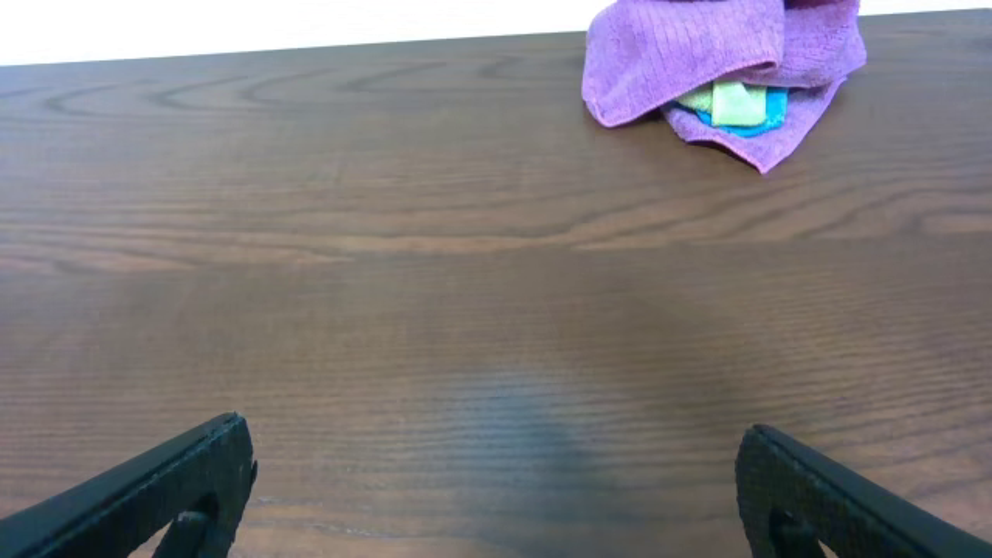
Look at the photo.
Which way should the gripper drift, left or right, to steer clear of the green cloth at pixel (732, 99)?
left

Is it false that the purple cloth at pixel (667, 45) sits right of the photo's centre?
no

